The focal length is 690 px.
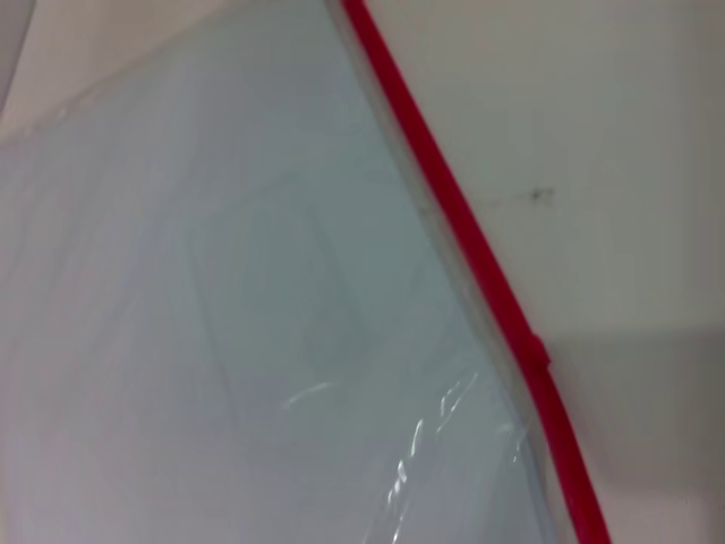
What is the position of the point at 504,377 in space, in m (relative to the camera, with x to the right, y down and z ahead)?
(0.049, 0.033, 0.225)

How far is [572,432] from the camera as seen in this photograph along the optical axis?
0.698ft

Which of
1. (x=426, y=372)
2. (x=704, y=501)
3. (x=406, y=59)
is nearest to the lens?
(x=704, y=501)

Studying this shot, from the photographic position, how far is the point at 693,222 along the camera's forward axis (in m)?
0.220

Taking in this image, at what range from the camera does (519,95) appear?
25.7cm

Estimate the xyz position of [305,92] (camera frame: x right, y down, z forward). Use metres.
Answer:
(-0.021, -0.078, 0.294)

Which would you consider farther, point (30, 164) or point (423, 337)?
point (30, 164)

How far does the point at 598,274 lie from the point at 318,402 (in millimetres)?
104

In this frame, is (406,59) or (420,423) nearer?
(420,423)

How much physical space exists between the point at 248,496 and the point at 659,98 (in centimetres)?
19.7

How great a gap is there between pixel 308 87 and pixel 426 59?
0.051m

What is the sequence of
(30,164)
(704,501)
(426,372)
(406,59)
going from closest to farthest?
(704,501) → (426,372) → (406,59) → (30,164)

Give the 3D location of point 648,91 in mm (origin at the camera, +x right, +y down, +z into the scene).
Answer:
(101, -63, 240)

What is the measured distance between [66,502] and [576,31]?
10.35 inches

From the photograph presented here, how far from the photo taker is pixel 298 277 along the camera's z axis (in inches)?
10.43

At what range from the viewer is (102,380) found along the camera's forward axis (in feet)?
0.924

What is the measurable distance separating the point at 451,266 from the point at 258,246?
0.080m

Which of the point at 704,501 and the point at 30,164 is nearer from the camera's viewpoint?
the point at 704,501

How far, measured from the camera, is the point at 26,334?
0.999 feet

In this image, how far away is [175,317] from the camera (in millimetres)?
279

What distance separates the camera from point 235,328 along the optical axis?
0.267 metres

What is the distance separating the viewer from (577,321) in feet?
0.731

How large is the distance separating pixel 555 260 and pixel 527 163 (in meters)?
0.038
